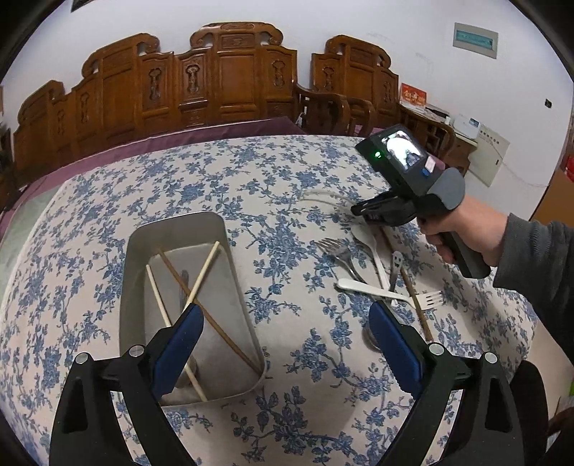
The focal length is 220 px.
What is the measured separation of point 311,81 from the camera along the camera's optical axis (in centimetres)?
109.7

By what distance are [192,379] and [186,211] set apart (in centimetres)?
26.3

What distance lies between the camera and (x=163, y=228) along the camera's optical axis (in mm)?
249

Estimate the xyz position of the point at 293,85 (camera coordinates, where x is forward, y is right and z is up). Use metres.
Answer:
(1.042, 0.041, 0.919)

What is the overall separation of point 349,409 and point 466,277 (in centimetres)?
20.8

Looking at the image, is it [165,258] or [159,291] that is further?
[165,258]

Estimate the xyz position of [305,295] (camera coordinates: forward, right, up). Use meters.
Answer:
(0.252, 0.022, -0.060)

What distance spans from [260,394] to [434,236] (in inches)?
10.25

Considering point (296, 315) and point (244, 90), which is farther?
point (244, 90)

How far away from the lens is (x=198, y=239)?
279 millimetres

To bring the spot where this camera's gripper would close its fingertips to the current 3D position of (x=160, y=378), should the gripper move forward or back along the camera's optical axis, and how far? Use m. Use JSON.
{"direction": "back", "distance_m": 0.069}

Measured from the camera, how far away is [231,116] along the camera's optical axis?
105.4 cm

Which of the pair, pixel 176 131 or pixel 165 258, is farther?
pixel 176 131

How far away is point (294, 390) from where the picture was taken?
0.575ft

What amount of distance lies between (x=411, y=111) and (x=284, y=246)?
1530 millimetres

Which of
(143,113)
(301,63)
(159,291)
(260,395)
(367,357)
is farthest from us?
(301,63)

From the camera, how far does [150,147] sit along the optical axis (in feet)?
2.692

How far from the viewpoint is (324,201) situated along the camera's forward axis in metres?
0.386

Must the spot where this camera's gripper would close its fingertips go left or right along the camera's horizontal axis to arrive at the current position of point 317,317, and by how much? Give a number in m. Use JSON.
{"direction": "right", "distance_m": 0.034}

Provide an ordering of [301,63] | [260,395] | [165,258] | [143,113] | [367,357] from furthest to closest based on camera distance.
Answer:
1. [301,63]
2. [143,113]
3. [165,258]
4. [367,357]
5. [260,395]

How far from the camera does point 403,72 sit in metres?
1.115

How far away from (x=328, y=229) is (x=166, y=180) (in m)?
0.345

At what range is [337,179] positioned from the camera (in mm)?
450

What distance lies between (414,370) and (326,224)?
291 mm

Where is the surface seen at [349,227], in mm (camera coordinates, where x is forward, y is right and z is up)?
(345, 102, 27)

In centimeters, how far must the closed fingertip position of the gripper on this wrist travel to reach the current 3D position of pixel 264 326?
10.7

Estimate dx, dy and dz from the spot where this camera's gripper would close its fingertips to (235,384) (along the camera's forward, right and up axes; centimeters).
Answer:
(4.4, -4.8, -9.8)
